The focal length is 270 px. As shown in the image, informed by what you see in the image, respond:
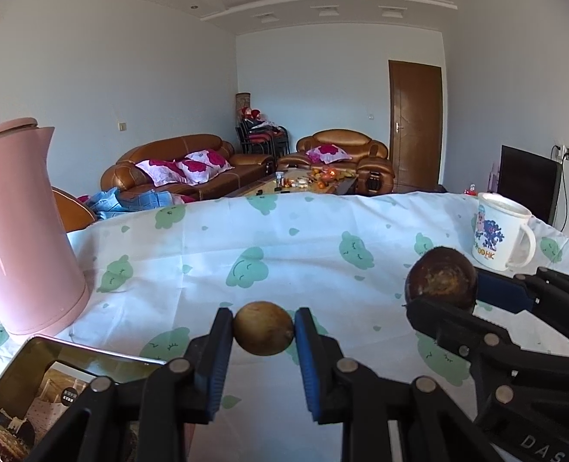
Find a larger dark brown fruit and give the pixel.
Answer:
[441, 279]

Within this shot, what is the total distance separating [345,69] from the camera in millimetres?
3538

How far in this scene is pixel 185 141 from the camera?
9.459 ft

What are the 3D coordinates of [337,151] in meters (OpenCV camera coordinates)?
(0.697, -1.044, 3.310)

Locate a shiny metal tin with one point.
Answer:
(16, 373)

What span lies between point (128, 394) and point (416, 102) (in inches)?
176.50

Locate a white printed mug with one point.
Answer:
(500, 232)

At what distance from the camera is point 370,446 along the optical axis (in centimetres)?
4.3

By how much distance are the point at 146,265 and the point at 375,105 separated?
13.816 feet

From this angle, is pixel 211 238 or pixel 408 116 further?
pixel 408 116

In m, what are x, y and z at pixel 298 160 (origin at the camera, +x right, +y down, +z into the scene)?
(0.190, -0.904, 3.325)

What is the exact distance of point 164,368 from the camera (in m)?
0.07

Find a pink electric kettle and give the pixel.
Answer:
(12,230)

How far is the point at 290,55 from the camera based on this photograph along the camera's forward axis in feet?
12.10

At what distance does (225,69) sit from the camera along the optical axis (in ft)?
12.24

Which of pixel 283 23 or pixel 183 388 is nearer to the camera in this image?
pixel 183 388

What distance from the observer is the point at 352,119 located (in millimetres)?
3812

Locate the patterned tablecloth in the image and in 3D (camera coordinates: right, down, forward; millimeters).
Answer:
(228, 256), at (-69, 31, 320)

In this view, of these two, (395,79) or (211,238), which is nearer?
(211,238)

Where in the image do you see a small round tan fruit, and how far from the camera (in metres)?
(264, 328), 0.105 metres

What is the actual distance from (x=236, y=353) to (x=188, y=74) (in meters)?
3.82

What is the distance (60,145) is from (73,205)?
1.40 meters

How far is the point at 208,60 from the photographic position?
331.1cm
